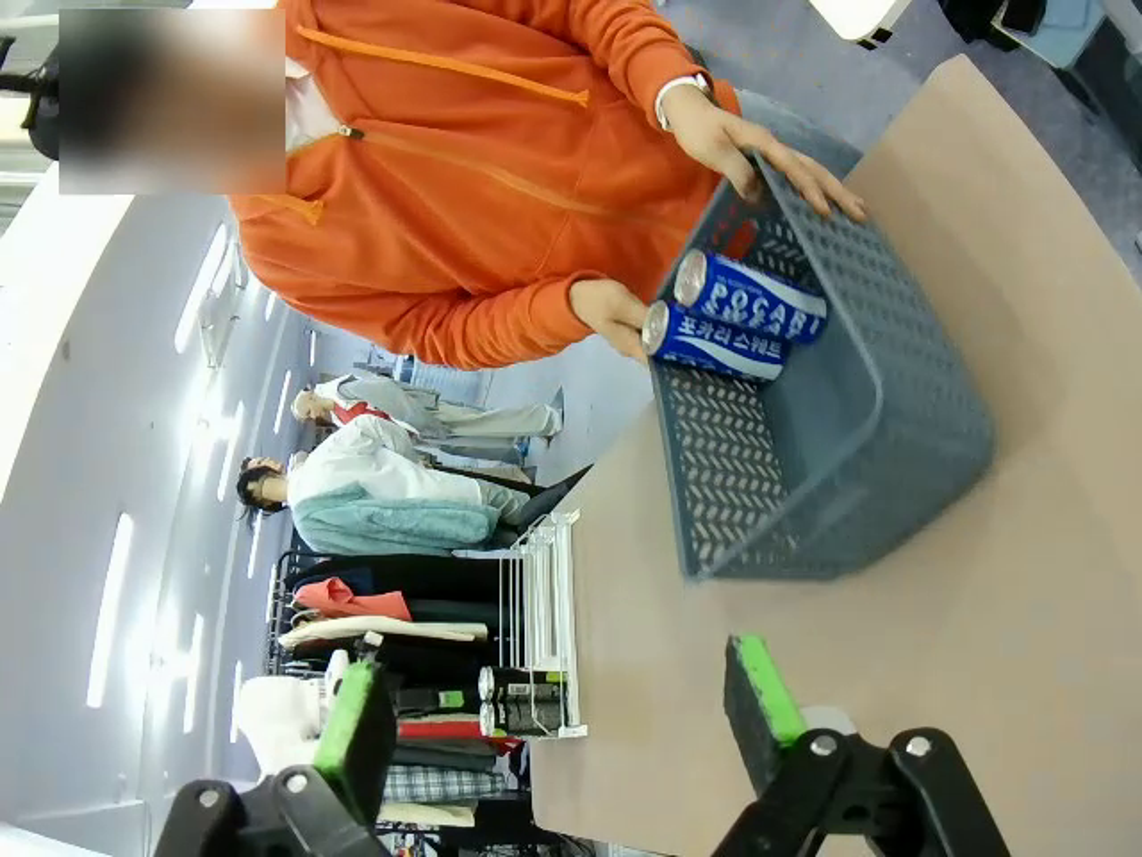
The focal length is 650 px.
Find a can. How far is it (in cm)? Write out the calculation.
Location: (716, 286)
Endpoints: (741, 325), (761, 271)
Span in the image = sqrt((761 - 741)**2 + (325 - 271)**2) = 58 px
Physical span ~ 5.0 cm
Distance from the camera = focal length * physical span / span in the image = 650 * 5.0 / 58 = 56.0 cm
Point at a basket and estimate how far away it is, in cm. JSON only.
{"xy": [866, 454], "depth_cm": 34.4}
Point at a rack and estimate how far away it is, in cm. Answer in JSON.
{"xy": [537, 570], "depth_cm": 131.7}
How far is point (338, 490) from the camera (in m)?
2.11
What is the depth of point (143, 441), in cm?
323.4
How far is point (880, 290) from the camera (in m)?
0.41
